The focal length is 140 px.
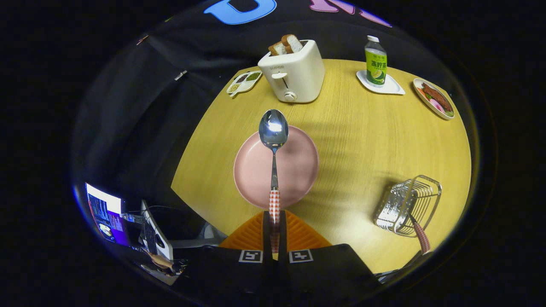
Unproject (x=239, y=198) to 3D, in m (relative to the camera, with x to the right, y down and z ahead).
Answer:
(-0.092, 0.110, 0.324)

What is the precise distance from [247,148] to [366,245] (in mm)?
377

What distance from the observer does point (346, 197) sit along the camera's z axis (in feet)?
0.77

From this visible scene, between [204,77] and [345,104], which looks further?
[204,77]

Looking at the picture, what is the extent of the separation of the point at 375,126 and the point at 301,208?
0.27m

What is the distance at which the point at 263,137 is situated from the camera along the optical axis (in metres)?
0.18

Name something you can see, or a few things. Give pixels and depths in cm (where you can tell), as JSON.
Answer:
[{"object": "spoon", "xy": [273, 140], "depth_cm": 17.8}, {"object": "wire cutlery holder", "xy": [407, 204]}, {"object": "round pink plate", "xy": [256, 170], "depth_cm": 33.0}, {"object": "fork", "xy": [420, 235]}]

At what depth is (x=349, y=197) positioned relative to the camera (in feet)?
0.76

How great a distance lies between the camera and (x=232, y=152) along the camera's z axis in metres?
0.39

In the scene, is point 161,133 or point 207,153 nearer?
point 207,153

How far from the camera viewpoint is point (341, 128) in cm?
29.3

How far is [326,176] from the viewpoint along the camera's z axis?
0.27 m

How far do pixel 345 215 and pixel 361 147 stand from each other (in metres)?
0.16

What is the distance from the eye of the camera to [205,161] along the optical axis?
0.43 meters

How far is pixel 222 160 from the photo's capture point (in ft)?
1.30

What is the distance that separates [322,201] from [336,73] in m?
0.46

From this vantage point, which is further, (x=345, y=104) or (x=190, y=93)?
(x=190, y=93)

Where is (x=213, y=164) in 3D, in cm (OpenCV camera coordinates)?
(-19.6, 1.8, 40.6)
